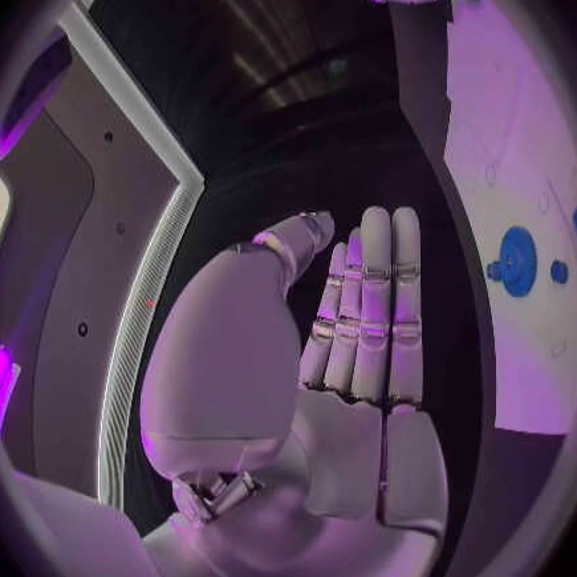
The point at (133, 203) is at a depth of 104.2 cm.
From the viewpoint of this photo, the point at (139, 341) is 109.1 cm away.
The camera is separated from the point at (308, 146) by 99.1 cm.
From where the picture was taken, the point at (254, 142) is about 123.7 cm away.
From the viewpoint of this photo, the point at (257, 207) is 102.2 cm away.
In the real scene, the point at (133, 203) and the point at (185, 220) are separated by 48.5 cm, point to point.
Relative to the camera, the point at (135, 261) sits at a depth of 110.8 cm.
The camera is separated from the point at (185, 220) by 141.9 cm.
